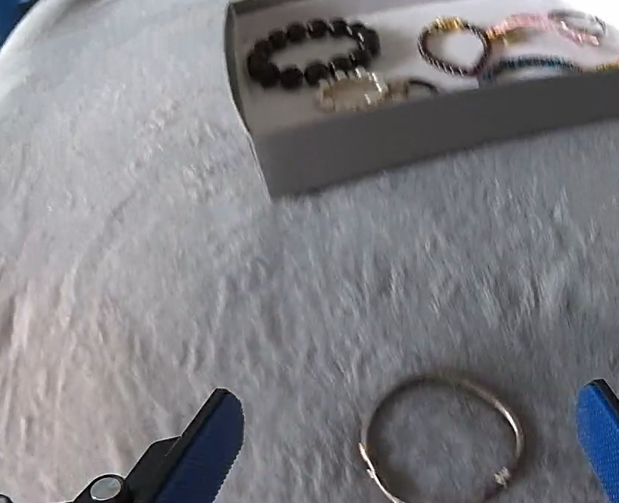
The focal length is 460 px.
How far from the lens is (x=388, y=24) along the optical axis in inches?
11.82

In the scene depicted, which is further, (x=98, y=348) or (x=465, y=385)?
(x=98, y=348)

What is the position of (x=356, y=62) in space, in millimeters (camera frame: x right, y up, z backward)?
(24, 113, -256)

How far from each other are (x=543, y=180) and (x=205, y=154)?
0.549ft

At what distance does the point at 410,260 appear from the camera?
16.7 centimetres

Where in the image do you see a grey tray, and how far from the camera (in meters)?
[485, 127], 0.188 meters

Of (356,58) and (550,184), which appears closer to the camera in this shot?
(550,184)

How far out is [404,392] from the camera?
13.6 centimetres

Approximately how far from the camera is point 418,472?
11.9cm

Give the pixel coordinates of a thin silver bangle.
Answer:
(445, 450)

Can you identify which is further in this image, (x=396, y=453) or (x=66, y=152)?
(x=66, y=152)

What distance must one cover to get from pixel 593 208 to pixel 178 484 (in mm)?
182

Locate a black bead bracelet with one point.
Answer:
(310, 53)

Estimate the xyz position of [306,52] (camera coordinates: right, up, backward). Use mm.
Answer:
(-7, 133, -287)

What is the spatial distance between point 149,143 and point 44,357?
137 millimetres

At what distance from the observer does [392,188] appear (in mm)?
192

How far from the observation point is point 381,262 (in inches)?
6.66

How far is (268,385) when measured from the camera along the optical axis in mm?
147

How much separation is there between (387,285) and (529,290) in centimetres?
5.2

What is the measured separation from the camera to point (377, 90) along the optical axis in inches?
9.15
